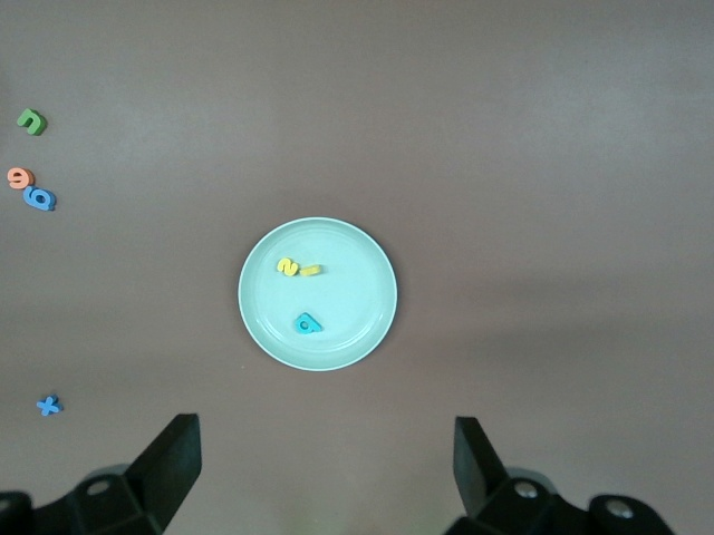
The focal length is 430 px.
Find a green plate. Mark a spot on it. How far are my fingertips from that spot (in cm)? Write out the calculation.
Where the fingertips would meet: pixel (331, 426), depth ≈ 16.4 cm
Green plate: pixel (318, 293), depth ≈ 56.2 cm
Forward = object depth − fingertip depth = 56.2 − 16.4 = 39.8 cm
Right of the fingertips ≈ -4.3 cm
Down from the fingertips ≈ -2.8 cm
Straight-line distance = √(forward² + right² + down²) = √(39.8² + (-4.3)² + (-2.8)²) = 40.1 cm
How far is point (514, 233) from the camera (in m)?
0.556
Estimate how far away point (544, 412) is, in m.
0.602
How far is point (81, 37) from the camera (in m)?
0.507
